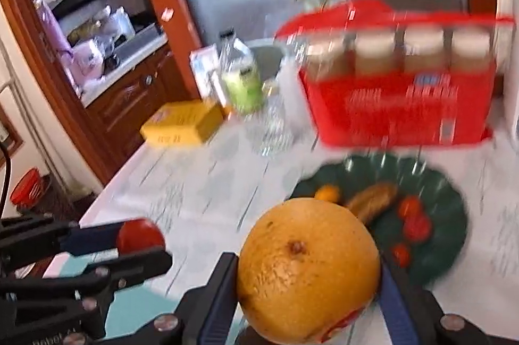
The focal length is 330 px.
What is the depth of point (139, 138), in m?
1.524
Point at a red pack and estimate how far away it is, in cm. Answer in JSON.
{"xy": [398, 106], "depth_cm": 44.9}
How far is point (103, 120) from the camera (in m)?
1.299
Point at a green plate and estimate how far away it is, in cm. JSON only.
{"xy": [445, 224], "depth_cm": 37.3}
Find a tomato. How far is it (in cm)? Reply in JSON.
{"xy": [140, 234], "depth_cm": 17.5}
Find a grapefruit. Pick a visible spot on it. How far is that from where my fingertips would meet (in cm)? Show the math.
Where the fingertips would meet: at (310, 263), depth: about 12.9 cm
Grapefruit: at (310, 277), depth: about 9.5 cm
Ahead = object depth - fingertip depth = 9.5 - 12.9 = -3.4 cm
Right of the fingertips: about 0.0 cm
Down from the fingertips: about -0.5 cm
Distance = sqrt(ahead^2 + right^2 + down^2) = sqrt((-3.4)^2 + 0.0^2 + (-0.5)^2) = 3.4 cm
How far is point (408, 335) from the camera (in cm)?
7.8
